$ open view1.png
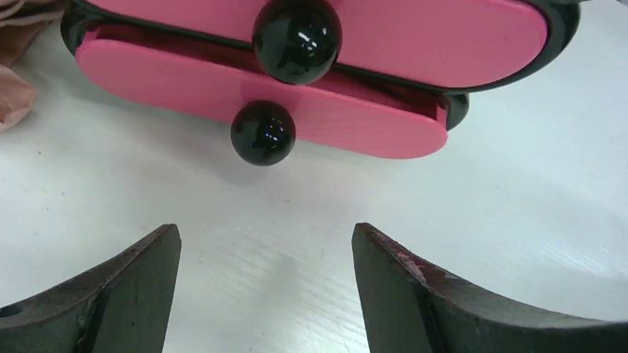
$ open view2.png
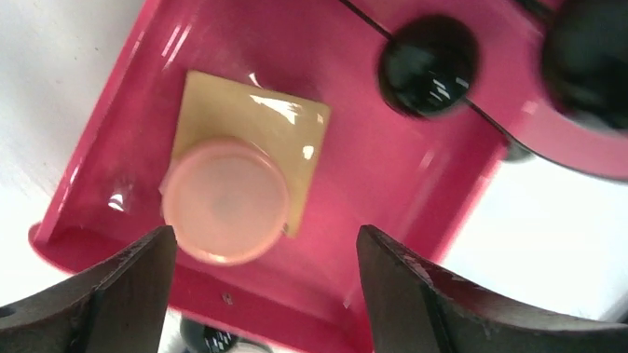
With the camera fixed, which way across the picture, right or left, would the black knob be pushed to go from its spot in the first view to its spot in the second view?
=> right
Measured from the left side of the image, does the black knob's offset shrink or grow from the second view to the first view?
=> shrink
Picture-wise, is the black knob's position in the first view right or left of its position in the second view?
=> left
